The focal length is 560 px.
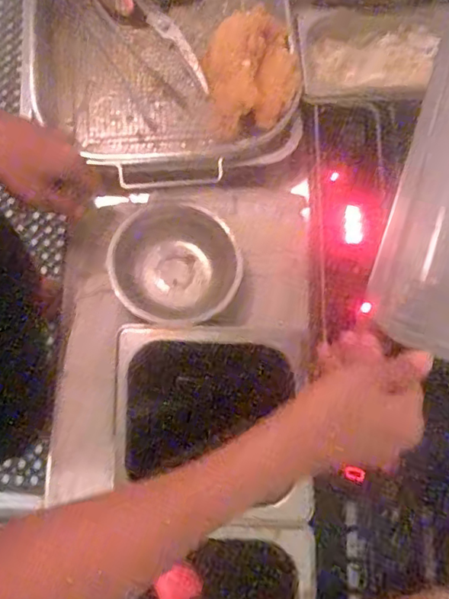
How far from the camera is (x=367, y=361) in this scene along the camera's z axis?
1.863 ft

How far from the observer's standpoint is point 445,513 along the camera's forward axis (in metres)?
0.529

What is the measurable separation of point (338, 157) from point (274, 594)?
40.6 centimetres

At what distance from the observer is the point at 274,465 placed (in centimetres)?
56.8

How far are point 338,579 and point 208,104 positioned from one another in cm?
47.1

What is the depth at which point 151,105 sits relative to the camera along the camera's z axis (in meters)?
0.610

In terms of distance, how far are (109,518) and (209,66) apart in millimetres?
474

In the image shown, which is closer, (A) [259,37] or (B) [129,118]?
(A) [259,37]

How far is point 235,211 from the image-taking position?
620 mm

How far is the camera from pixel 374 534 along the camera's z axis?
1.774ft

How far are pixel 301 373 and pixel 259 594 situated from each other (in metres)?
0.191

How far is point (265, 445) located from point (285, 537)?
0.078 metres

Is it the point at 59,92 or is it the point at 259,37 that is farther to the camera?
the point at 59,92

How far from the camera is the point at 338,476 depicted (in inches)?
22.09

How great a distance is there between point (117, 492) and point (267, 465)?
0.145 meters

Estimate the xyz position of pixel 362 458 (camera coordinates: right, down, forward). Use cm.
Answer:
(12.5, 14.2, 55.9)

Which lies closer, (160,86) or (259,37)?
(259,37)

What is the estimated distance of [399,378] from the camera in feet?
1.828

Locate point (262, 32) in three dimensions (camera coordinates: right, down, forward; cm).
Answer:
(4.1, -27.6, 55.0)

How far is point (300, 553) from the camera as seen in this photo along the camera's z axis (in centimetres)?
54.6

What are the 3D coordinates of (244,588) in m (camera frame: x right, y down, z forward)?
(0.014, 0.246, 0.531)
